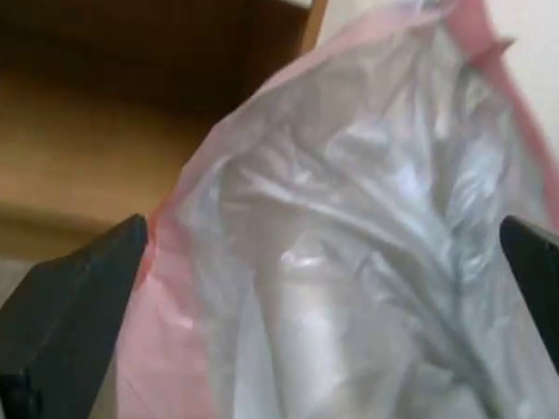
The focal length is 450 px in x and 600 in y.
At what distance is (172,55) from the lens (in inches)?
26.65

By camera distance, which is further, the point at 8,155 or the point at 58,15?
the point at 58,15

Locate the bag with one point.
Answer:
[354,293]

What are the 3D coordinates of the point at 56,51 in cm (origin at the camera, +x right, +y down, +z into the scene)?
(-30.3, -16.1, 61.1)

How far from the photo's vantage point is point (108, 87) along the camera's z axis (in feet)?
1.955

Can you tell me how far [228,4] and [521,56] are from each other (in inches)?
21.24

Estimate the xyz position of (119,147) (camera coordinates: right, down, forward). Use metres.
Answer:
(-0.186, -0.054, 0.525)

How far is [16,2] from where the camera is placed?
2.008 feet

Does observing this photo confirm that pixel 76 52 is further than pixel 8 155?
Yes

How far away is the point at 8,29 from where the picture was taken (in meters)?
0.608

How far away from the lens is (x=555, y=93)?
86.3cm

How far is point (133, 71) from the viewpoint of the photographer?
25.16 inches

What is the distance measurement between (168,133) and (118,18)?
0.173 metres

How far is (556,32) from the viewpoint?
800mm

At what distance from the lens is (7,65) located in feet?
1.825

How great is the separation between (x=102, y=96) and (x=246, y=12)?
0.726ft

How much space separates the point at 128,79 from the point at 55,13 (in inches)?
4.91
